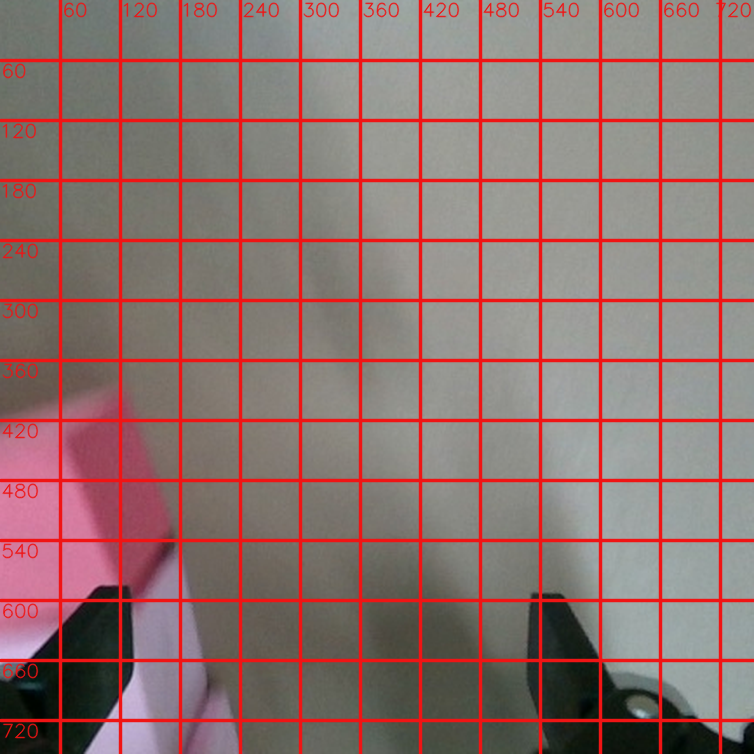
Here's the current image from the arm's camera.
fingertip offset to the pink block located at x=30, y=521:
9.8 cm left, then 1.1 cm up, then 4.7 cm forward
